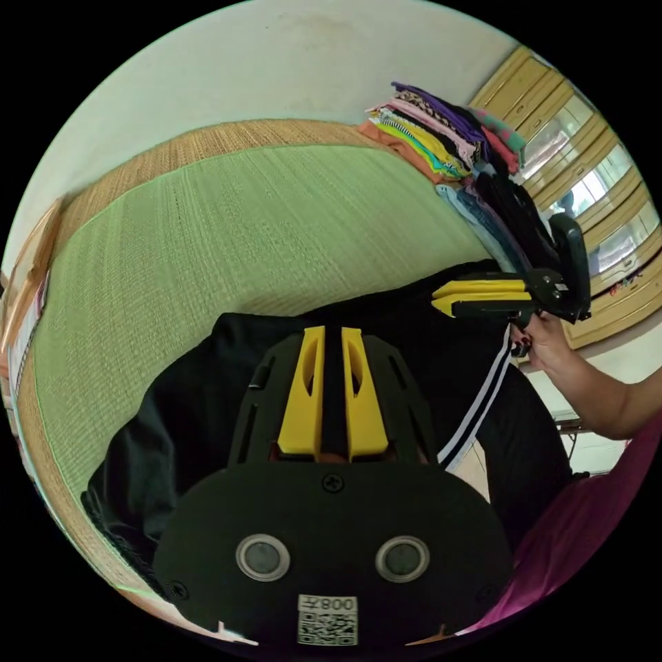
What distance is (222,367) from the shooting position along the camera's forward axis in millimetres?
262

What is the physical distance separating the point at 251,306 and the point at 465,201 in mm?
1085

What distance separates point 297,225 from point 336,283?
0.613 ft

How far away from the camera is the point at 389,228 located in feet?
1.74

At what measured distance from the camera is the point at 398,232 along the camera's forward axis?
53.5 cm

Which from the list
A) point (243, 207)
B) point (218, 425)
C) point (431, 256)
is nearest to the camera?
point (218, 425)

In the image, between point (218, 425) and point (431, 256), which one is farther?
point (431, 256)

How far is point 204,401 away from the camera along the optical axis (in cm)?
24.2

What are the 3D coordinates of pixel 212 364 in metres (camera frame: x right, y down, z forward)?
(-0.181, 0.039, 0.258)

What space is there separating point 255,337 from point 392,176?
903mm

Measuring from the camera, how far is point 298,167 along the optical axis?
1.696 feet

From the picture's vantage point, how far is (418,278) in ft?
1.63

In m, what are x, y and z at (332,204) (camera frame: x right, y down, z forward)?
(-0.002, -0.393, 0.493)

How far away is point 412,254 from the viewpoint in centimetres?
52.2

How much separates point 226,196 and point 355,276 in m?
0.43

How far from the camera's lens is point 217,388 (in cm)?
25.3

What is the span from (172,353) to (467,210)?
125.1 cm

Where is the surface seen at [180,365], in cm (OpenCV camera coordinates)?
(-23.5, 4.1, 24.3)

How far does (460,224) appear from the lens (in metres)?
0.72

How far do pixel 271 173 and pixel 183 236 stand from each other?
35.5 centimetres

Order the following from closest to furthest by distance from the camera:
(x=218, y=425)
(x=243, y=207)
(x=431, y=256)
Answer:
(x=218, y=425), (x=243, y=207), (x=431, y=256)

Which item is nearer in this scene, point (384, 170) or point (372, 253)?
point (372, 253)
